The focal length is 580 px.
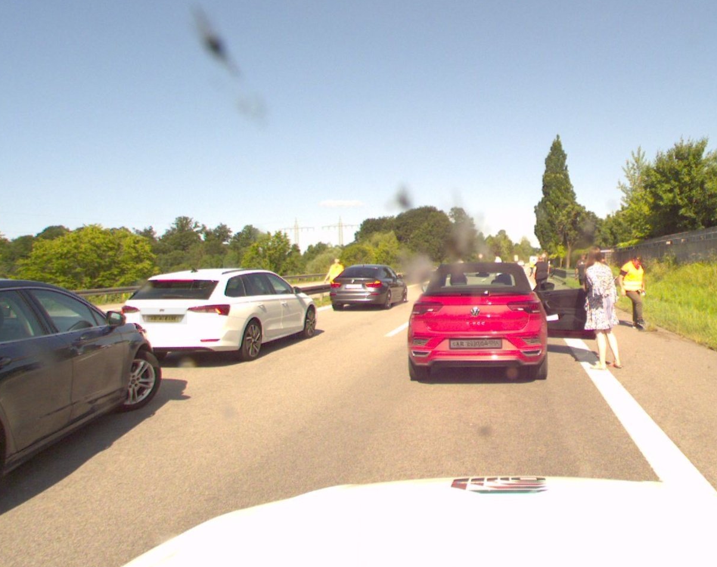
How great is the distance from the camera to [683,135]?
26.7m

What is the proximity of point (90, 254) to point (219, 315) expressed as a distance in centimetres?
3980

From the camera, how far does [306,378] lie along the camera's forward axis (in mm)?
8121

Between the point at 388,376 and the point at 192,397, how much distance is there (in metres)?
2.32

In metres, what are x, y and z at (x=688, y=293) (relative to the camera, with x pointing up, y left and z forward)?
(-0.38, -11.85, 18.74)

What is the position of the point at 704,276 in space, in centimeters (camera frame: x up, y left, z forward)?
(21, -1251, 1866)

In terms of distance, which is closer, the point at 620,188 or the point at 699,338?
the point at 699,338

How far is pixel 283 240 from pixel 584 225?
135 ft

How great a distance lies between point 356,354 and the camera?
9.91 metres

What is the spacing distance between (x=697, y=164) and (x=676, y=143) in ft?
6.04

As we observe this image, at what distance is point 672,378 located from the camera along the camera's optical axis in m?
6.71

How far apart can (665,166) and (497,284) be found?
78.9 ft

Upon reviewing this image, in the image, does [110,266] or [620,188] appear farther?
[110,266]

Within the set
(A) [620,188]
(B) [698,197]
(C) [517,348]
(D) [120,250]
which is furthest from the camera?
(D) [120,250]

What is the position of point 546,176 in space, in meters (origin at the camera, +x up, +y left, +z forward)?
(11.77, -21.02, 60.85)

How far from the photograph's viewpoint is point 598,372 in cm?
734

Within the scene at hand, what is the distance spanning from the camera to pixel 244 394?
7.34 metres

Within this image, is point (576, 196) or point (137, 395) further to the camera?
point (576, 196)

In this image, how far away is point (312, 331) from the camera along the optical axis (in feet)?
40.9

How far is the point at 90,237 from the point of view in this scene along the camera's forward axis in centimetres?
4591

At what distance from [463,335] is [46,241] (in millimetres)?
45829

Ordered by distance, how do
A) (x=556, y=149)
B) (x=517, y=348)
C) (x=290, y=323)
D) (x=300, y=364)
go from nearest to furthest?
(x=517, y=348), (x=300, y=364), (x=290, y=323), (x=556, y=149)

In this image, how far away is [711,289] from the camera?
16.8m
